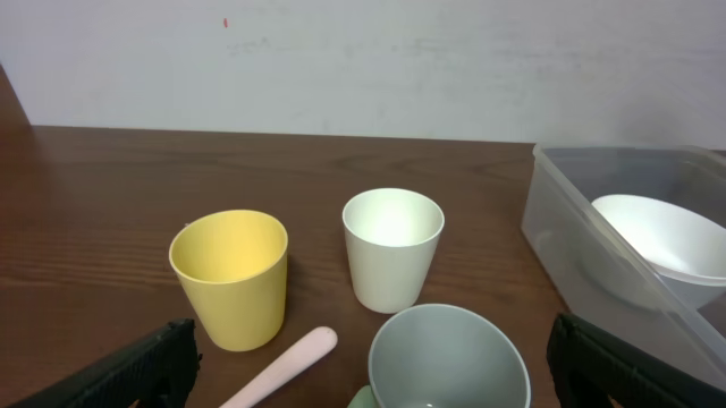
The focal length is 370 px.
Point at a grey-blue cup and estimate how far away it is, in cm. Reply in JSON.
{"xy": [445, 358], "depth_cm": 21.8}
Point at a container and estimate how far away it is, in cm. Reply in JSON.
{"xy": [674, 175], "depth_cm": 37.5}
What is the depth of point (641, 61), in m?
0.524
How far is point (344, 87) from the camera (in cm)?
55.5
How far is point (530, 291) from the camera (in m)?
0.333
